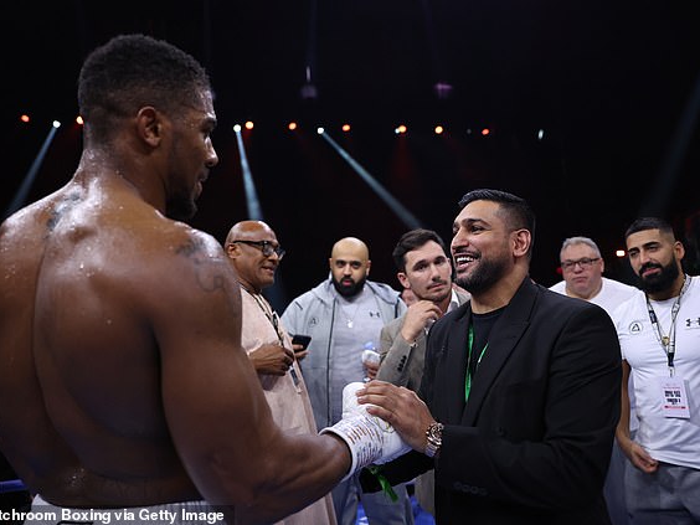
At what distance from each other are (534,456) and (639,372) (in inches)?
66.0

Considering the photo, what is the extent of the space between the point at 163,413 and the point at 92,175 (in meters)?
0.50

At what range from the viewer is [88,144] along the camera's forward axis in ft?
3.77

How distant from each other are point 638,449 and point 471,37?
604 centimetres

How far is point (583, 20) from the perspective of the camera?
6697mm

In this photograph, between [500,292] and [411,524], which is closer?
[500,292]

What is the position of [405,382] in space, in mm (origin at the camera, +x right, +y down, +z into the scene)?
(248, 540, 2497)

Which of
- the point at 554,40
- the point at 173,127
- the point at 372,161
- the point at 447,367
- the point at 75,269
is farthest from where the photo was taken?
the point at 372,161

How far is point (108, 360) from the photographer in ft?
2.99

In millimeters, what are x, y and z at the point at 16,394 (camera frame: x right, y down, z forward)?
(-600, 237, 1001)

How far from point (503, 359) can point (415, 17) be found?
6217 mm

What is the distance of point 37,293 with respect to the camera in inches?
38.6

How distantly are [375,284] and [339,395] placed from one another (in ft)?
2.82

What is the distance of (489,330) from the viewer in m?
1.75

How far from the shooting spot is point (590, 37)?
23.0 feet

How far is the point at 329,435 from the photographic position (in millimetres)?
1205

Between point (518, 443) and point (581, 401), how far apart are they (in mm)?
196

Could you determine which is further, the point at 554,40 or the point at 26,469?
the point at 554,40

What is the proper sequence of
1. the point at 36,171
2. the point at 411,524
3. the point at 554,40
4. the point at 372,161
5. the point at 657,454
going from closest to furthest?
the point at 657,454, the point at 411,524, the point at 554,40, the point at 36,171, the point at 372,161

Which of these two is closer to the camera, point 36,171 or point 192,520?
point 192,520

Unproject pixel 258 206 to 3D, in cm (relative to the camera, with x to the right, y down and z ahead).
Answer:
(-165, -101, 1007)

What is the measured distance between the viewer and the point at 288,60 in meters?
7.71

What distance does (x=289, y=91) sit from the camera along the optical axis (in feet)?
27.9
